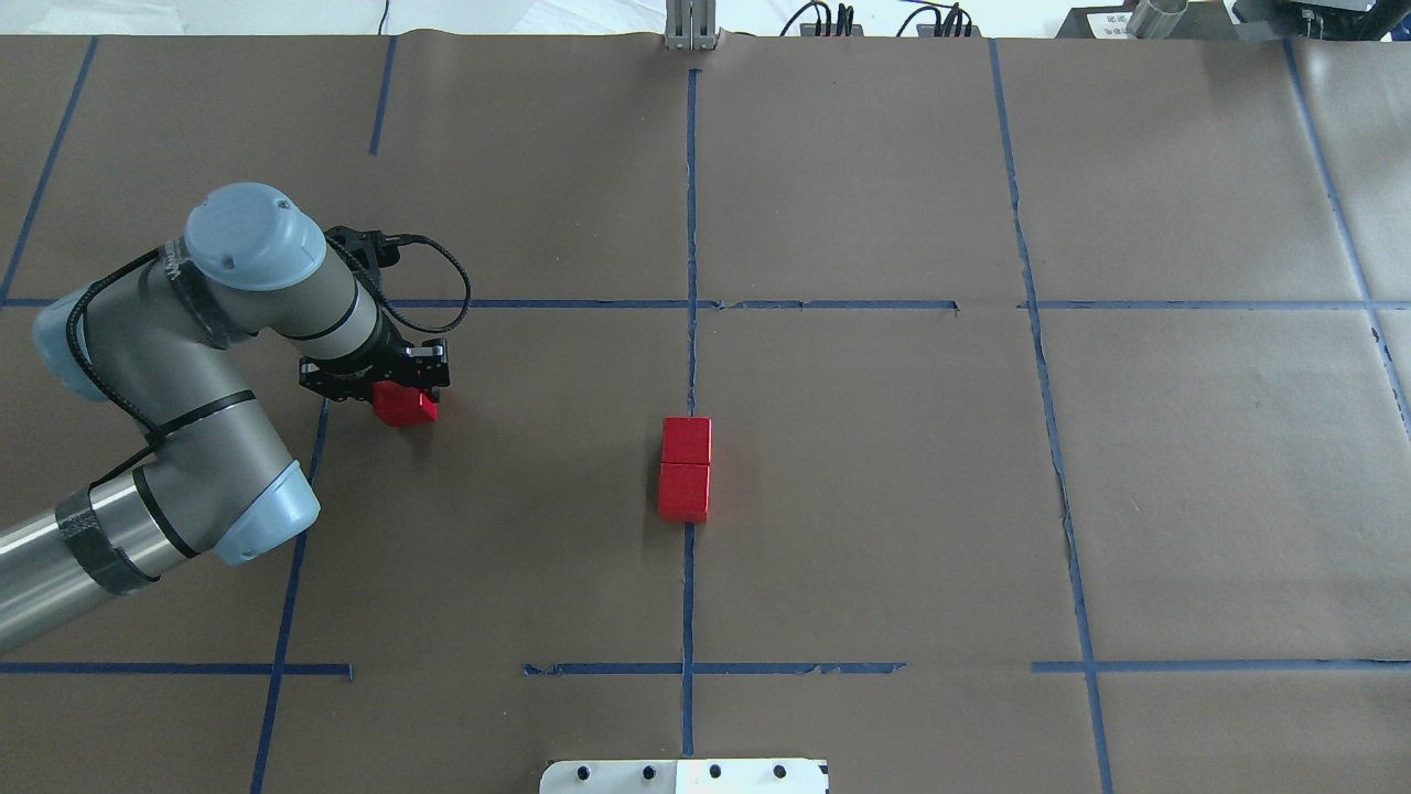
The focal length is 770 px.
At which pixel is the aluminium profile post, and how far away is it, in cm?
(690, 24), 99.2 cm
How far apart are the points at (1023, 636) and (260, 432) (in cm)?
70.6
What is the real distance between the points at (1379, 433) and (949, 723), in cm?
59.1
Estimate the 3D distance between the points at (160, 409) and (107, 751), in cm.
42.5
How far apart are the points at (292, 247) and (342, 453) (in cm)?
35.9
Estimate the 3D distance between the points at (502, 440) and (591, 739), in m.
0.317
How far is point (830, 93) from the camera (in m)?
1.011
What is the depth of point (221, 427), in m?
0.540
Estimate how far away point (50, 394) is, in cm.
85.1
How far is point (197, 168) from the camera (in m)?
0.960
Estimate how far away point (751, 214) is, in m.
0.943
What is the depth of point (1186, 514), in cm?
81.6
